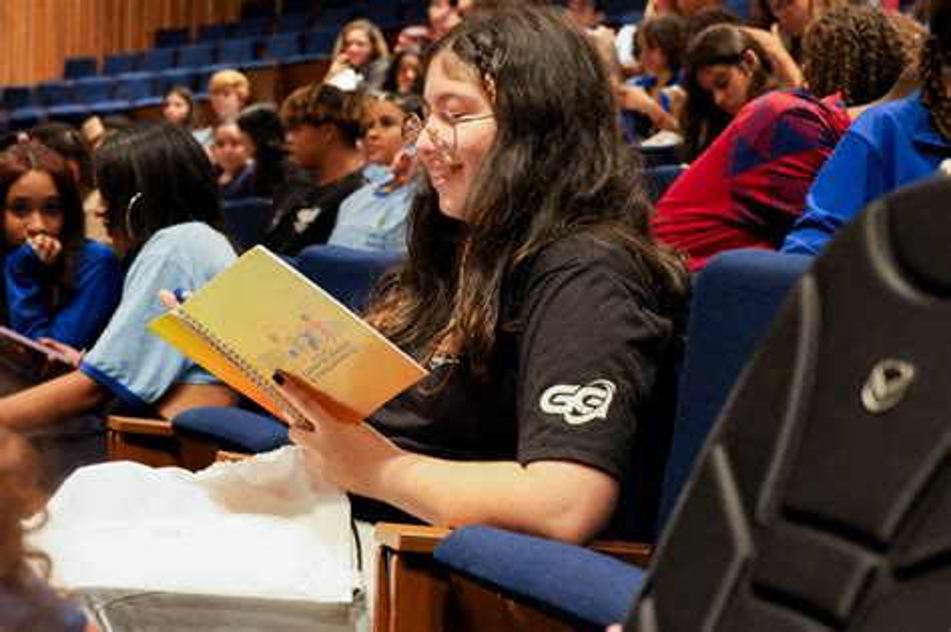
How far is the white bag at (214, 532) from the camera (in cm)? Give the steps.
Opposite edges: (35, 532), (355, 551)
True size: about 27.4 cm
Apparent size = sqrt((355 - 35)^2 + (551 - 532)^2) = 321 px
Focal length: about 1500 px
Depth = focal length * true size / apparent size = 1500 * 27.4 / 321 = 128.0 cm
